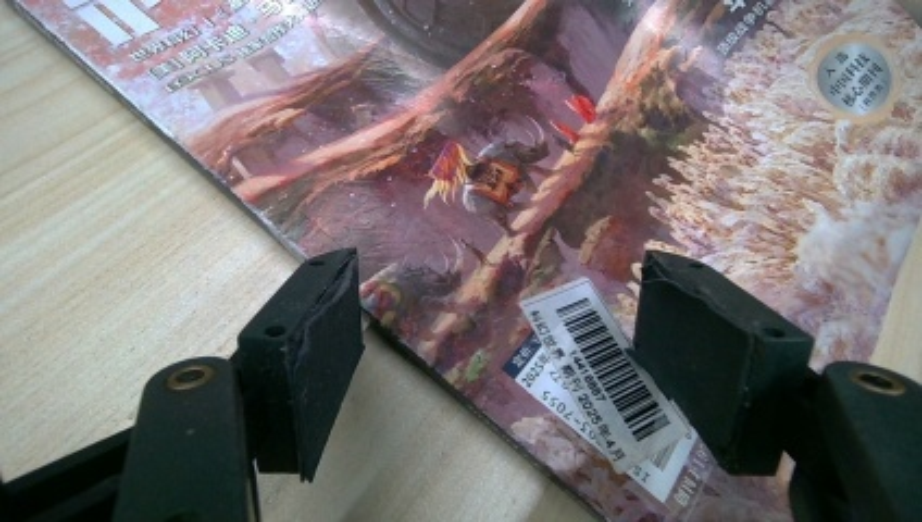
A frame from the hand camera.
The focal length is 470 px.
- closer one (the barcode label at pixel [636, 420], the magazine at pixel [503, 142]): barcode label
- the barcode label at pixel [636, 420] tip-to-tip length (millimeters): 41
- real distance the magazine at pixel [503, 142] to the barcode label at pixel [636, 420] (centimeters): 8
